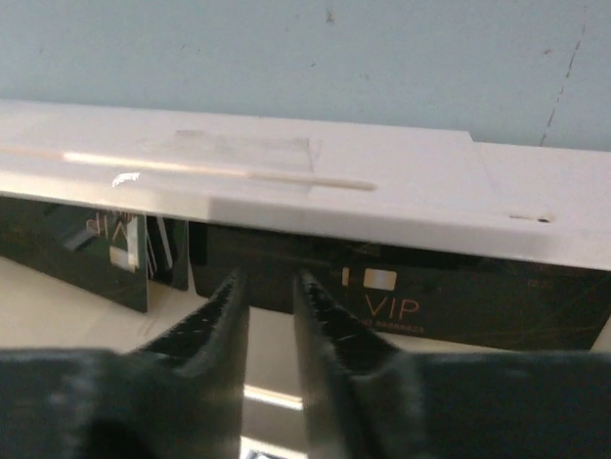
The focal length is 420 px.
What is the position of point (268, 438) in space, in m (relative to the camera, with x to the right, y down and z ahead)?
(-0.012, 0.069, 0.137)

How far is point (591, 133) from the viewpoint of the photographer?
124mm

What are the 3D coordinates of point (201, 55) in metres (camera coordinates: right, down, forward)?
(-0.034, -0.056, 0.134)

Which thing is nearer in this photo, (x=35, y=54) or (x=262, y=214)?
(x=262, y=214)

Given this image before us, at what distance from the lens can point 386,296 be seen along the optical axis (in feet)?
0.52

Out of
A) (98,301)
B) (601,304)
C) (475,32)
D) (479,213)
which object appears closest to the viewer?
(479,213)

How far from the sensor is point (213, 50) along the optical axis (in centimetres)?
13.2

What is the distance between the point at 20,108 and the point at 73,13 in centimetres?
4.2

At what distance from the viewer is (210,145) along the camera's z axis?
116mm

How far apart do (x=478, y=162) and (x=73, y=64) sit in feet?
0.45

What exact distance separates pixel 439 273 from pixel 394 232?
75 millimetres

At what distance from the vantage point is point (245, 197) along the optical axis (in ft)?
0.28

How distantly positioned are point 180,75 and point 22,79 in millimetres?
67

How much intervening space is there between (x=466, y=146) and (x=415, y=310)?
6.6 centimetres

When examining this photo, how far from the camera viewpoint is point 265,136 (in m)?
0.12

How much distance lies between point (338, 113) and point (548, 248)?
7.8 centimetres

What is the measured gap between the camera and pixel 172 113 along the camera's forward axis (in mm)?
144

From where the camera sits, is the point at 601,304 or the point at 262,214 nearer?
the point at 262,214

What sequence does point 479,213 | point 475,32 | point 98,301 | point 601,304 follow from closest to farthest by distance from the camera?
point 479,213, point 475,32, point 601,304, point 98,301

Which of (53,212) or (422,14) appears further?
(53,212)

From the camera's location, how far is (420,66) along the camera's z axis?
12.3 cm

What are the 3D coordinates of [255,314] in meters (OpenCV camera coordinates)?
(-0.021, 0.035, 0.171)

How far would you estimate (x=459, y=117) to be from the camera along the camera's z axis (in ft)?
0.42
